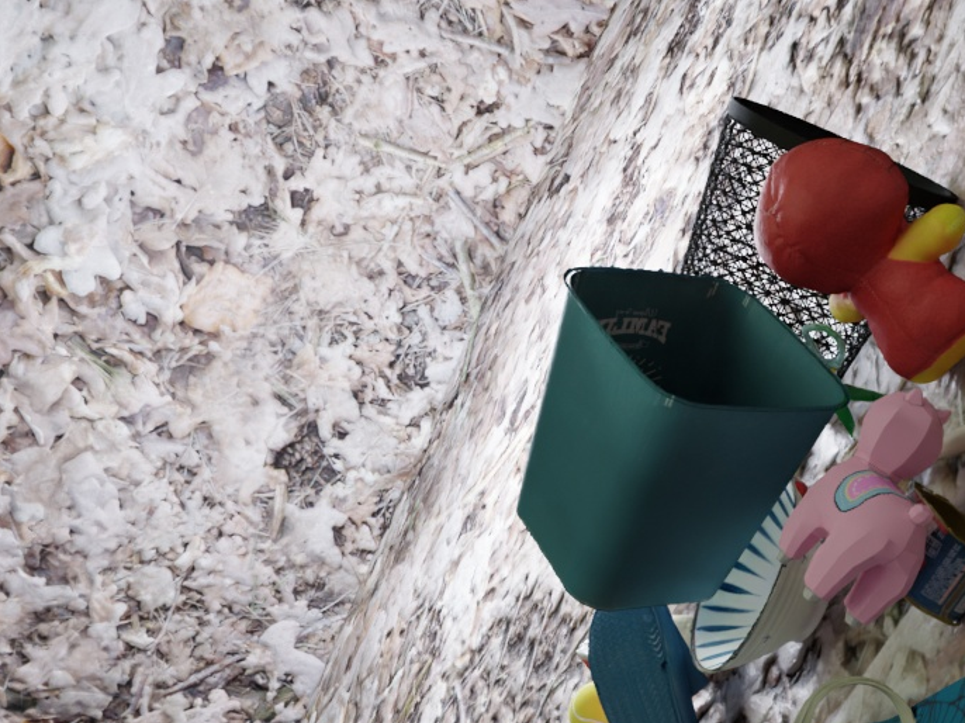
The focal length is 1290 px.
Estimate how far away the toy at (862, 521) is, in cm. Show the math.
Edges: (941, 410), (821, 599)
Real size across the line of sight ~ 15.5 cm
Size in pixels = sqrt((941 - 821)**2 + (599 - 410)**2) = 224 px
Distance from the camera = focal length * real size / size in pixels = 1290 * 15.5 / 224 = 89.3 cm
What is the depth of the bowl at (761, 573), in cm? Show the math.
Edges: (804, 487), (690, 641)
Real size across the line of sight ~ 16.0 cm
Size in pixels = sqrt((804 - 690)**2 + (641 - 487)**2) = 192 px
Distance from the camera = focal length * real size / size in pixels = 1290 * 16.0 / 192 = 107.5 cm
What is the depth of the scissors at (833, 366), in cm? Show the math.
Edges: (803, 324), (853, 436)
Real size across the line of sight ~ 10.5 cm
Size in pixels = sqrt((853 - 803)**2 + (436 - 324)**2) = 123 px
Distance from the camera = focal length * real size / size in pixels = 1290 * 10.5 / 123 = 110.1 cm
